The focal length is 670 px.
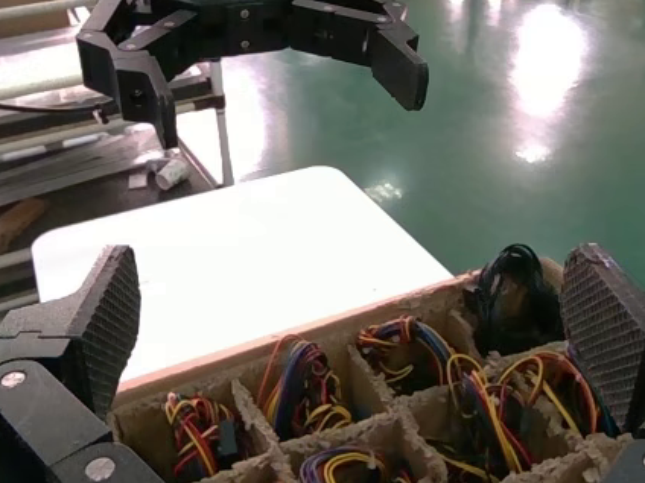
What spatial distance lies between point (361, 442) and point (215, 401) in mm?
112

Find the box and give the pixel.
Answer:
(263, 344)

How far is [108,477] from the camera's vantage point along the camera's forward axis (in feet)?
0.260

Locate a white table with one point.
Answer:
[233, 252]

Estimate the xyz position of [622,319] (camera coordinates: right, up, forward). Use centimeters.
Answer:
(5.3, -1.4, 12.0)

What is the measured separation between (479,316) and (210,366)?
0.218 meters

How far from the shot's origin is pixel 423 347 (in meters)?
0.509

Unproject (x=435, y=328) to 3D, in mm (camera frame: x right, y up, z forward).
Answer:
(93, -72, 556)

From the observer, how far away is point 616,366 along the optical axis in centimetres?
12.2

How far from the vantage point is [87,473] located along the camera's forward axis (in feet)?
0.260

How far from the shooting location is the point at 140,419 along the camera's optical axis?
1.539ft

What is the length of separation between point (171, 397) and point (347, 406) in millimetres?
141

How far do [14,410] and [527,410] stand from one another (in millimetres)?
444

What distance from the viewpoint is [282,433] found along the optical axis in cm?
48.0

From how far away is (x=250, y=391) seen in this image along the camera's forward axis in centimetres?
50.1

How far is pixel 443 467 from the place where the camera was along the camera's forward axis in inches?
17.32
